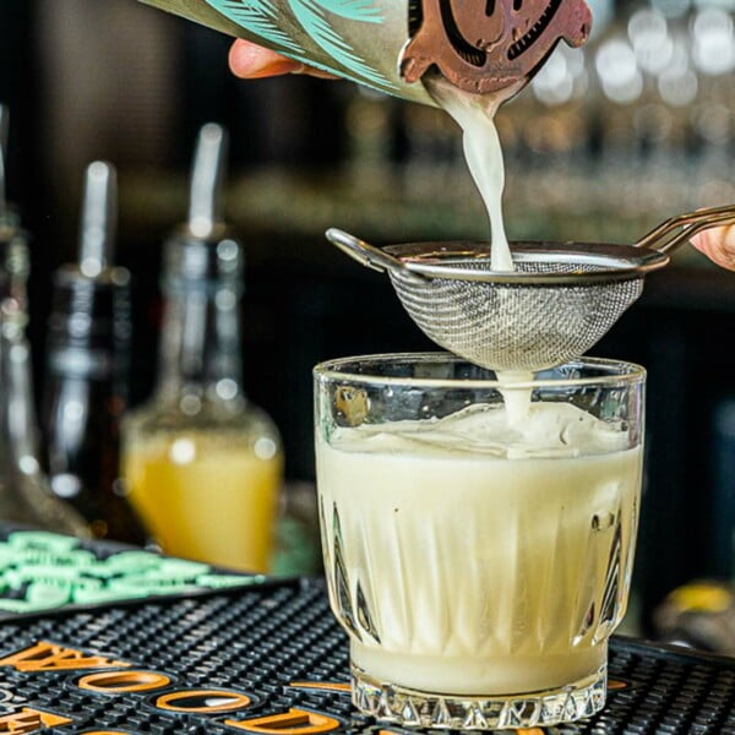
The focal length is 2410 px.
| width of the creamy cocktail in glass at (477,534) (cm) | 8.7 |
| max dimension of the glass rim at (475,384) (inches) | 3.7 |
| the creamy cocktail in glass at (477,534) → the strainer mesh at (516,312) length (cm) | 6.3 |
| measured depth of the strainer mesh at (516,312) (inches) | 26.5 |
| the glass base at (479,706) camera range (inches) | 26.5 |
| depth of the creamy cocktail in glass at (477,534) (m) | 0.661 |
